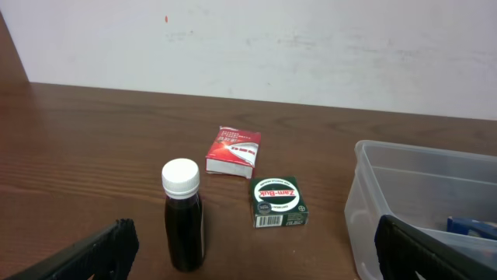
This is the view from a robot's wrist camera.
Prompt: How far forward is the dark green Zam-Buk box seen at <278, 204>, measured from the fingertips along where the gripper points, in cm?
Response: 16.2 cm

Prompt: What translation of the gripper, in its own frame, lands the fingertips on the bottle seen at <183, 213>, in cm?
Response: Left 5.5 cm, down 7.3 cm and forward 8.9 cm

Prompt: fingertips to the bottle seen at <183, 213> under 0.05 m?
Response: No

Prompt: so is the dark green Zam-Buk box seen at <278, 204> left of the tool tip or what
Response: No

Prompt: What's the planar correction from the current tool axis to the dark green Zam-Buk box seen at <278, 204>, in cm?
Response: Right 3.3 cm and down 12.5 cm

